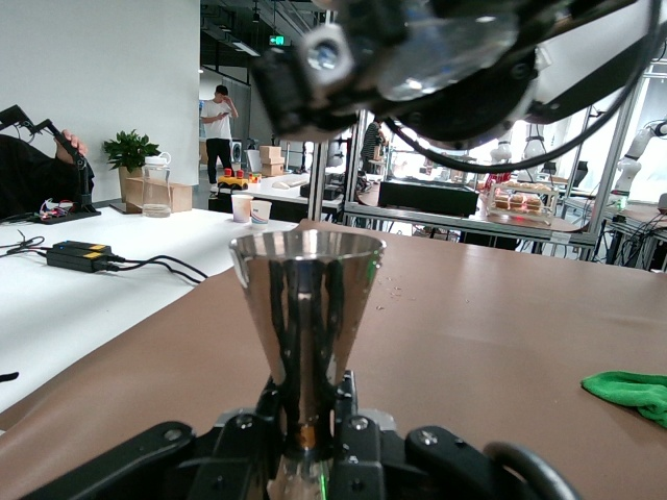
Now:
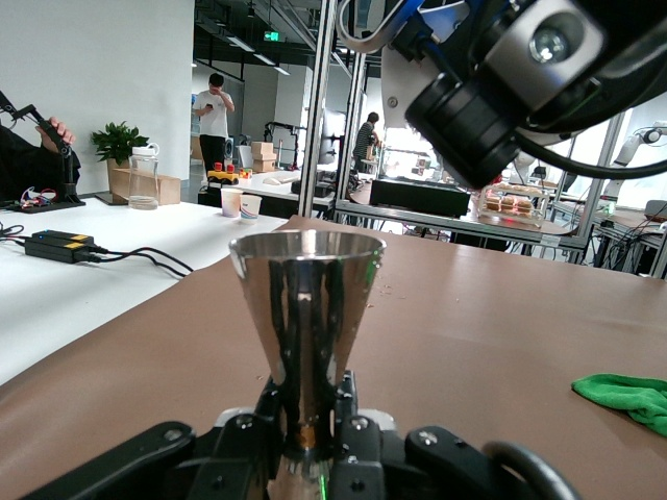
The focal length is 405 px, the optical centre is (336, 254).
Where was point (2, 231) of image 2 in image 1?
[24, 243]
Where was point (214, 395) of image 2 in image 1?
[232, 398]
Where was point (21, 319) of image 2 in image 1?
[47, 328]
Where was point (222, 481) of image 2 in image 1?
on the gripper
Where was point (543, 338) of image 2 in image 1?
[553, 336]
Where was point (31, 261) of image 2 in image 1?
[53, 272]
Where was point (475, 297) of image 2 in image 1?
[485, 297]
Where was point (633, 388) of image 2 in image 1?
[642, 384]
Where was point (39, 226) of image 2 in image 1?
[58, 237]
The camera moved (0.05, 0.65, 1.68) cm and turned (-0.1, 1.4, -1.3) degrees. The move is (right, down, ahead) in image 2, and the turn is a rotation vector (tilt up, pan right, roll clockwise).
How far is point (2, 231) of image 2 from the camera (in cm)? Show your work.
Same point in image 1: (24, 243)
Lens distortion: small
With the camera's turn undone = (24, 243) rotated by (0.1, -1.4, 1.3) degrees = (8, 235)
Parallax in x = 8 − 2 = 6 px, too small to triangulate
Depth ≈ 86.9 cm
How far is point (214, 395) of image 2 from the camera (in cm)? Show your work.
Same point in image 1: (232, 398)
Lens distortion: small
With the camera's turn undone = (232, 398) rotated by (0.1, -1.4, 1.3) degrees = (218, 396)
Parallax in x = 218 − 214 = 4 px, too small to triangulate
Depth ≈ 43.5 cm
